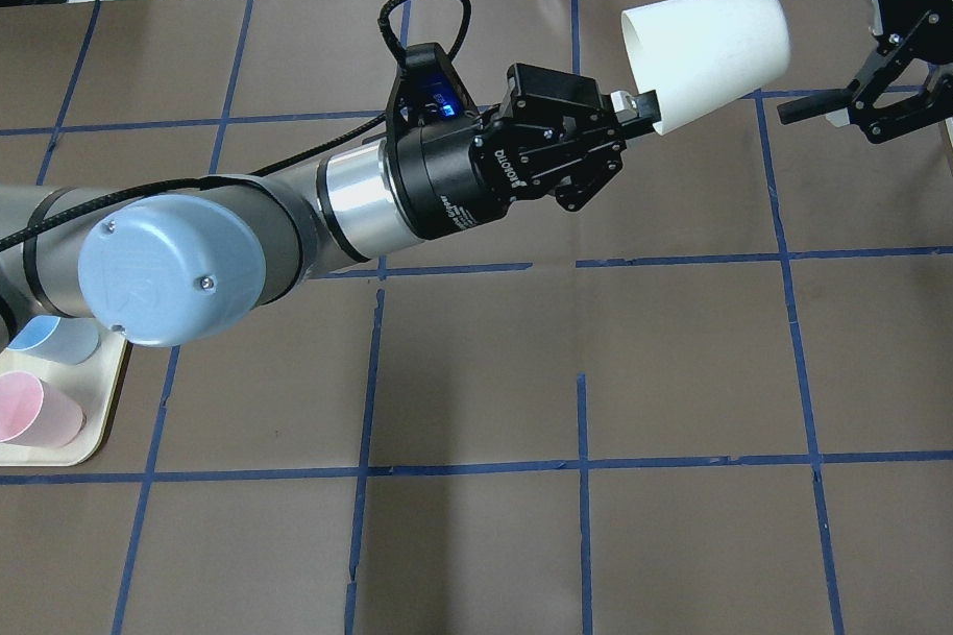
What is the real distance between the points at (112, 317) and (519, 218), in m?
0.578
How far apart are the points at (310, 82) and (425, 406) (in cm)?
51.0
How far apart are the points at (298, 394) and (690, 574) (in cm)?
47.3
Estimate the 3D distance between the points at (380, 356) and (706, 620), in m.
0.450
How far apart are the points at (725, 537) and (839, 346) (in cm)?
25.3
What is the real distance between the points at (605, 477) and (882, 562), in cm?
28.9
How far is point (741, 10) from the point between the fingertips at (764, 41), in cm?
2.9
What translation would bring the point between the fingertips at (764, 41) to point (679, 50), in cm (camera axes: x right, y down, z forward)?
-5.4, 1.3, -2.3
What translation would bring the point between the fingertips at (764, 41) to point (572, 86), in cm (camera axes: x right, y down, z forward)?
-11.3, 2.1, 2.1
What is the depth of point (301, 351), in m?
0.859
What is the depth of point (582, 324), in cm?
85.2
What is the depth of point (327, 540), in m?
0.768
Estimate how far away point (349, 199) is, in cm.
46.7
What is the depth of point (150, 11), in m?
1.098
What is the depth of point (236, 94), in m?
1.027
